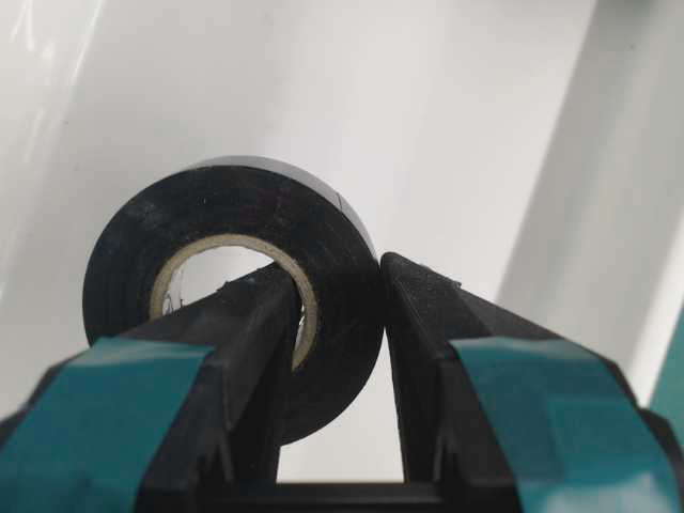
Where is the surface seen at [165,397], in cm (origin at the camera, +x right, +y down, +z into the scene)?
(-2.1, 1.8, 8.5)

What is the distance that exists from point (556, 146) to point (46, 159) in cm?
17.2

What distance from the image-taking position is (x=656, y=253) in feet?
0.63

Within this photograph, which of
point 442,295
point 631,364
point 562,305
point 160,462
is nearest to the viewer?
point 160,462

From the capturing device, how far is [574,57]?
228 mm

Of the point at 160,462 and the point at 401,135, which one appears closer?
the point at 160,462

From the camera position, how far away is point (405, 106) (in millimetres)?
229

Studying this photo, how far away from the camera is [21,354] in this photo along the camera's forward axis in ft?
0.76

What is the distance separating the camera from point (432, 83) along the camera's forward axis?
0.749 ft

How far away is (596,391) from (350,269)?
0.209 feet

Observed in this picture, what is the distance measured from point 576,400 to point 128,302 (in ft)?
0.30

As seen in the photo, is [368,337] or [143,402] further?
[368,337]

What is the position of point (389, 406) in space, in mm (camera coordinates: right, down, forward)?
(19, 52, 229)

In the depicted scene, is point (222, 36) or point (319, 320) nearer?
point (319, 320)

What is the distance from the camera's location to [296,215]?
13.8 cm

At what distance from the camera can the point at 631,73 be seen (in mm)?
226

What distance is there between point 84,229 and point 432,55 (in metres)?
0.13

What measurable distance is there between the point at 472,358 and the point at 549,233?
0.469ft

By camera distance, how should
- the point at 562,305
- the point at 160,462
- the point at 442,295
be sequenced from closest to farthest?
the point at 160,462, the point at 442,295, the point at 562,305

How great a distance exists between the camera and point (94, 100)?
9.07 inches

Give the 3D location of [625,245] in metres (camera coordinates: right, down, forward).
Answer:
(0.089, -0.002, 0.206)

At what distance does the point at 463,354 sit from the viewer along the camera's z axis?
0.10 m

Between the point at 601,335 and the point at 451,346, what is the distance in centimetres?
11.9
